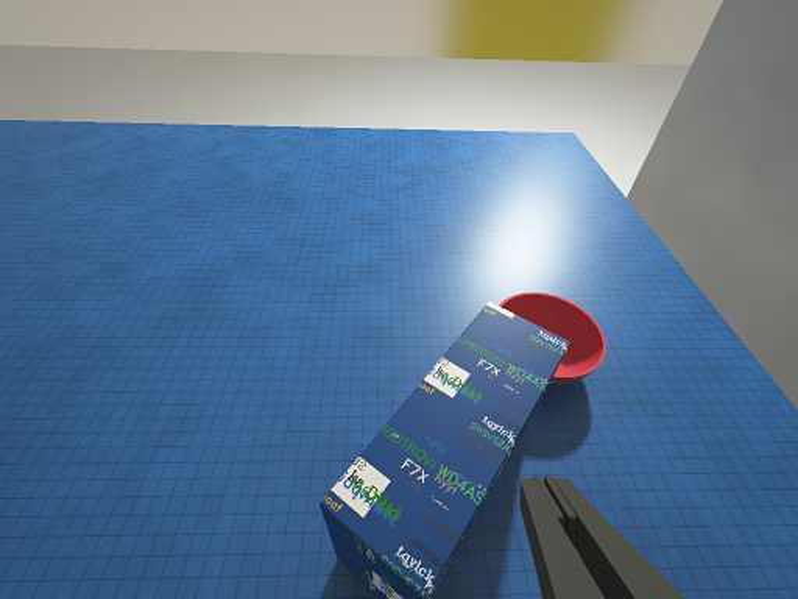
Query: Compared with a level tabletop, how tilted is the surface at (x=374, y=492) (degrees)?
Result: about 0 deg
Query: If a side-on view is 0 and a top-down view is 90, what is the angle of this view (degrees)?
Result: about 45 deg
